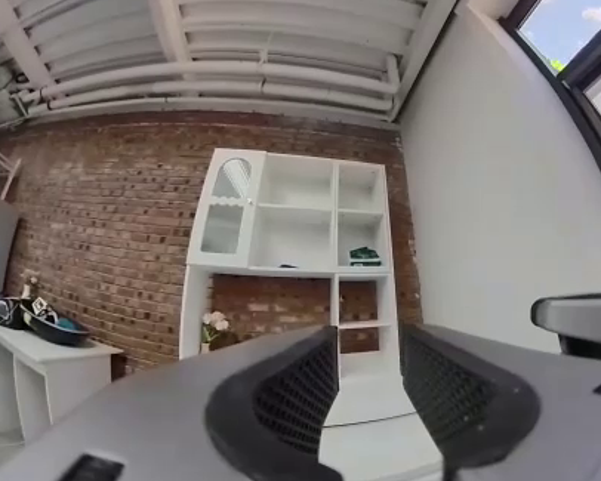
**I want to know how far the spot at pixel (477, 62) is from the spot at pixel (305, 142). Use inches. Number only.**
52.8

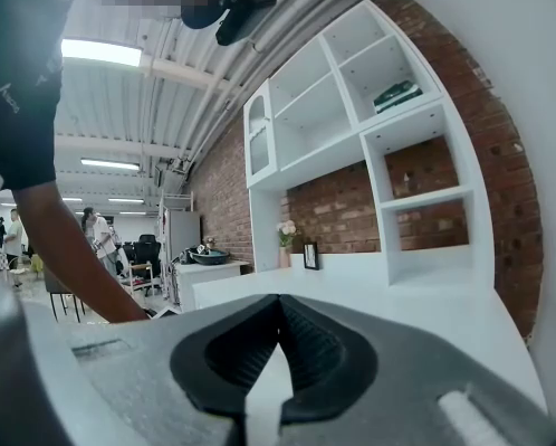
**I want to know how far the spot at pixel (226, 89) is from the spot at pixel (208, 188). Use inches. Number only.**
63.4

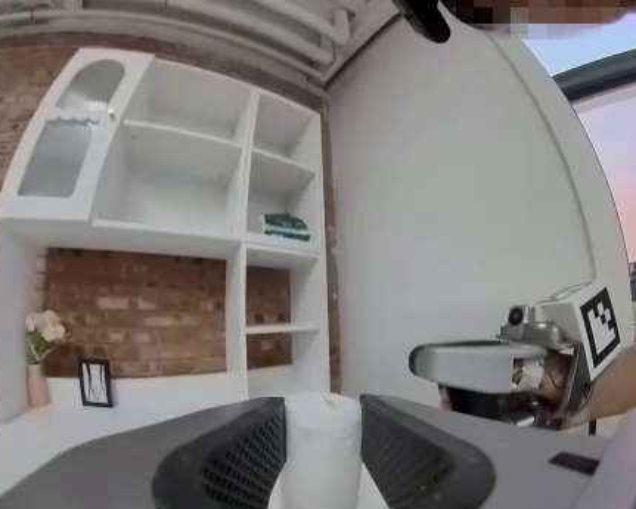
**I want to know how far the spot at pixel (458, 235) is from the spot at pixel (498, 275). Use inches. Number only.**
8.3

